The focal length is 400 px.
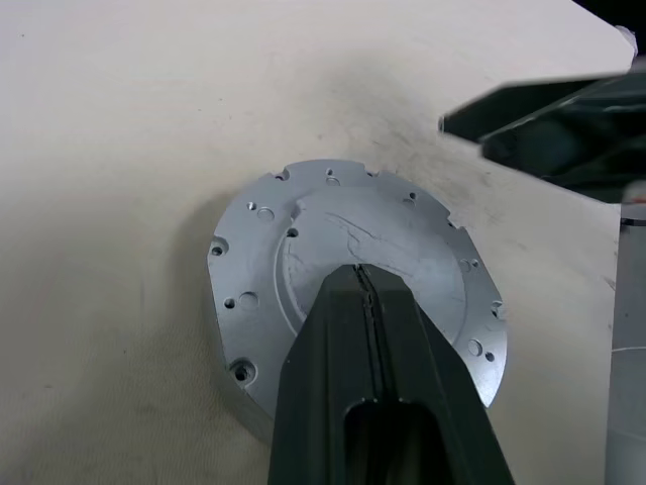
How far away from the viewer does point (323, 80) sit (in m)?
0.214

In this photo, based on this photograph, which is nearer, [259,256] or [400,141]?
[259,256]

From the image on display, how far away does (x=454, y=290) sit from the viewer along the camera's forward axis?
12.2cm

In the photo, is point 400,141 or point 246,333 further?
point 400,141

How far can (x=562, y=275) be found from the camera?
19.3 centimetres

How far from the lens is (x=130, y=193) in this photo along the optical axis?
0.140 m

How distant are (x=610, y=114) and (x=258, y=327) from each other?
10.6 cm

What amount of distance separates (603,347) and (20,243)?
0.230 m

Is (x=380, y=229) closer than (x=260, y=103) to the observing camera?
Yes

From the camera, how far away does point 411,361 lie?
6.0 centimetres

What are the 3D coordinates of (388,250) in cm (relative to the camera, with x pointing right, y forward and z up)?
(2.0, 12.2, -0.2)

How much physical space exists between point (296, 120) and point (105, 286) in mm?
114

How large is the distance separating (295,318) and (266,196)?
41 millimetres

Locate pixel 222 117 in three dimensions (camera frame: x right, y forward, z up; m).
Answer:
(-0.043, 0.174, 0.056)

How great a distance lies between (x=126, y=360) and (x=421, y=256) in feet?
0.302

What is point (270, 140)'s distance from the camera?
177 millimetres

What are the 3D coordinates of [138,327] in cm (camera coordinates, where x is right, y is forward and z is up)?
(-5.4, 11.8, -2.5)

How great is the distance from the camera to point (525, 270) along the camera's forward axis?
18.6 centimetres

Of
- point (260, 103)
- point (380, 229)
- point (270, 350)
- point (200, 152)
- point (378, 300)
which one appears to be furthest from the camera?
point (260, 103)

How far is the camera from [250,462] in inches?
4.29

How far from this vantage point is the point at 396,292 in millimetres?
74

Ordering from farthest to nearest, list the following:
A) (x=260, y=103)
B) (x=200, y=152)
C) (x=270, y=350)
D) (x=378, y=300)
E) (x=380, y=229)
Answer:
(x=260, y=103), (x=200, y=152), (x=380, y=229), (x=270, y=350), (x=378, y=300)

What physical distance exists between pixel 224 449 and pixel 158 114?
0.422ft
